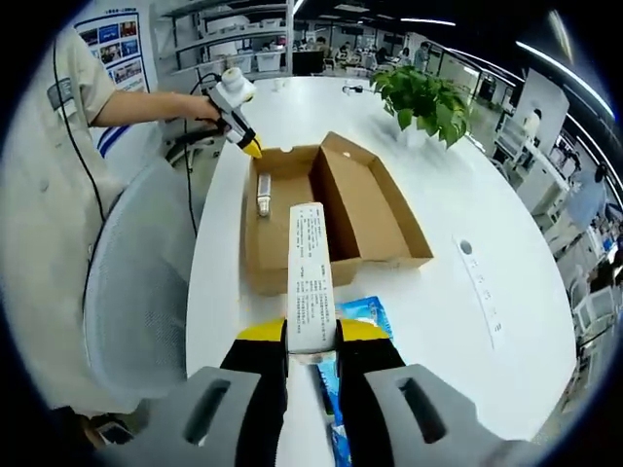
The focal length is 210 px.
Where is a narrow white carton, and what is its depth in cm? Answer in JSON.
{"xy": [312, 325], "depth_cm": 10.5}
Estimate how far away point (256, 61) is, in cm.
168.6
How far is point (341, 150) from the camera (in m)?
0.46
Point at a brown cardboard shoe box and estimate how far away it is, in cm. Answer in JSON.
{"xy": [373, 226], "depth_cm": 33.5}
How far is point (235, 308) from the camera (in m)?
0.30
